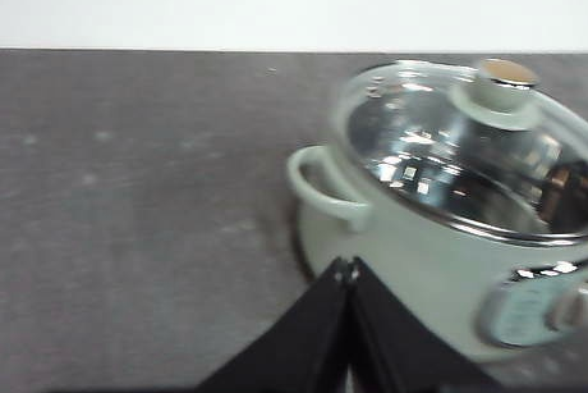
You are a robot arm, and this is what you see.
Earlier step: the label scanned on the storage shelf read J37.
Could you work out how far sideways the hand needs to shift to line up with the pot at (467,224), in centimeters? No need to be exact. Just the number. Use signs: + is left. -7
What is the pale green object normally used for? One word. Cooking
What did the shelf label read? The shelf label read J37.
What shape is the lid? The lid is round.
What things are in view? A pale green pot with a glass lid sits on a dark surface, with a black gripper in front.
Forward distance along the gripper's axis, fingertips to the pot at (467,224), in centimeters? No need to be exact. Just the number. 20
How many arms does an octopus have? Eight arms
